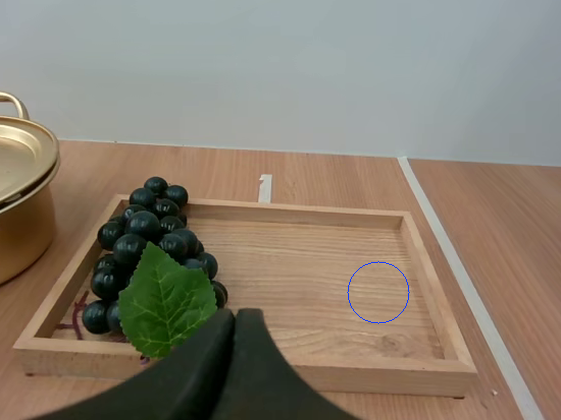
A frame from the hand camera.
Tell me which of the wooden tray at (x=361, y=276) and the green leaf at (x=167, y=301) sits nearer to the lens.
the green leaf
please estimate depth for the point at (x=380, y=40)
41.6 centimetres
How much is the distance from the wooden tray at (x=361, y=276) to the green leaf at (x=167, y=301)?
15.0 centimetres
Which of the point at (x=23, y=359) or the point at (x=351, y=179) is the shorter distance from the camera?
the point at (x=23, y=359)
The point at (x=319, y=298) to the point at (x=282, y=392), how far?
21.9 centimetres
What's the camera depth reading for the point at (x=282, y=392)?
6.7 centimetres
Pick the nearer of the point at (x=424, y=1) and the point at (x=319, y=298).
the point at (x=319, y=298)
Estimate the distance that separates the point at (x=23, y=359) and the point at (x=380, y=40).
41.3 centimetres
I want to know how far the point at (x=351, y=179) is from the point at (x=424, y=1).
19.2 centimetres
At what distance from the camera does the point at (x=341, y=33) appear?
41.2 centimetres
